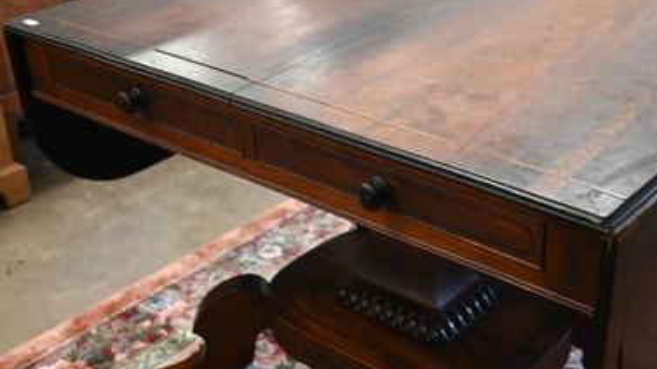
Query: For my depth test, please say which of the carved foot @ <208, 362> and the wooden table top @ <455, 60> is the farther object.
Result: I'd go with the carved foot.
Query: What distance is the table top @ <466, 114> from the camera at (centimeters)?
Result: Looks like 174.9 cm.
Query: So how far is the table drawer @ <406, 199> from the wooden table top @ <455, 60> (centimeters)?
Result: About 25.9 cm, straight-line.
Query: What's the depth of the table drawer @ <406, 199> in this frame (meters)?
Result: Roughly 1.716 m.
